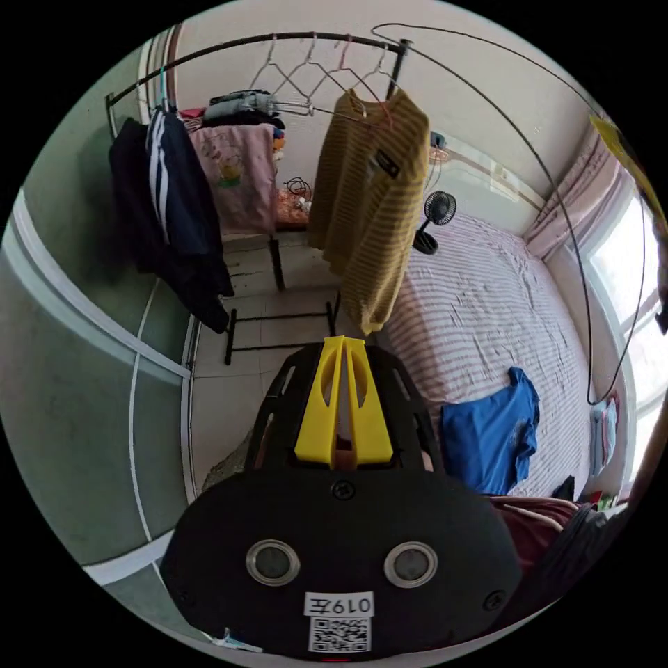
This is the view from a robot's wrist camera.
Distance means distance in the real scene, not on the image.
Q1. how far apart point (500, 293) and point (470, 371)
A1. About 94.6 cm apart.

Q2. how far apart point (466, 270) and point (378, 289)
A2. About 118.2 cm apart.

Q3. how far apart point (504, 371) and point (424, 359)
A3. About 67.6 cm apart.

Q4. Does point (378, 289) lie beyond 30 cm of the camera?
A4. Yes.

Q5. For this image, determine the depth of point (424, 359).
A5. About 104.3 cm.

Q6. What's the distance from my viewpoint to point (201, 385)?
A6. Roughly 168.5 cm from the viewpoint.

